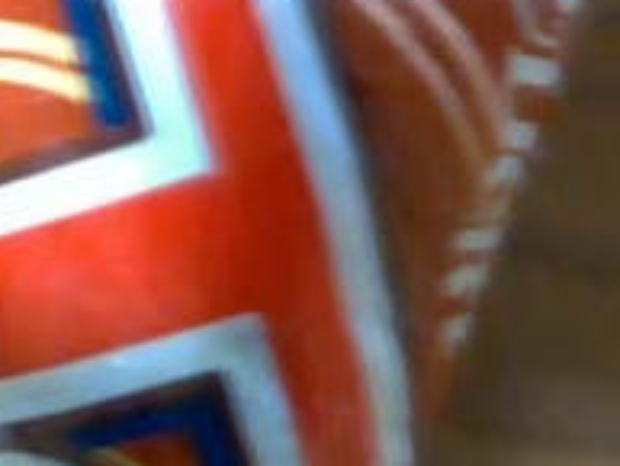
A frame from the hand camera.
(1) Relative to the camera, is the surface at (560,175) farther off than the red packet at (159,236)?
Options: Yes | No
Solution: Yes
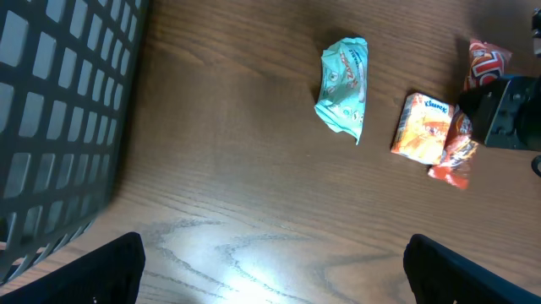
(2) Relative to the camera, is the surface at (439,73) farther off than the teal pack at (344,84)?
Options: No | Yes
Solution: Yes
